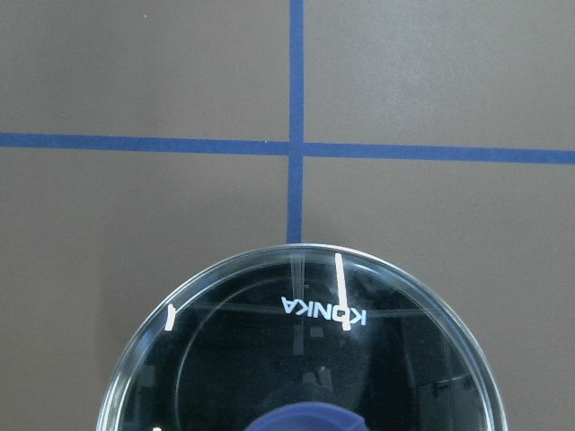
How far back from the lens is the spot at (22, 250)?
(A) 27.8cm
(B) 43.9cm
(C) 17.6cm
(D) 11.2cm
(A) 27.8cm
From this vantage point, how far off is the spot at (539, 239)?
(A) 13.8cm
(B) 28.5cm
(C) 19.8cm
(B) 28.5cm
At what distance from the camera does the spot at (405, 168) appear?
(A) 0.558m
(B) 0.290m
(B) 0.290m
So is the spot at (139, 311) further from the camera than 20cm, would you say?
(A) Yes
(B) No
(A) Yes
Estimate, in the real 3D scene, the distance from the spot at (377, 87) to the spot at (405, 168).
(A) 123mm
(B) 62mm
(B) 62mm
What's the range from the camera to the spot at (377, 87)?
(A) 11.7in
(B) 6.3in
(A) 11.7in
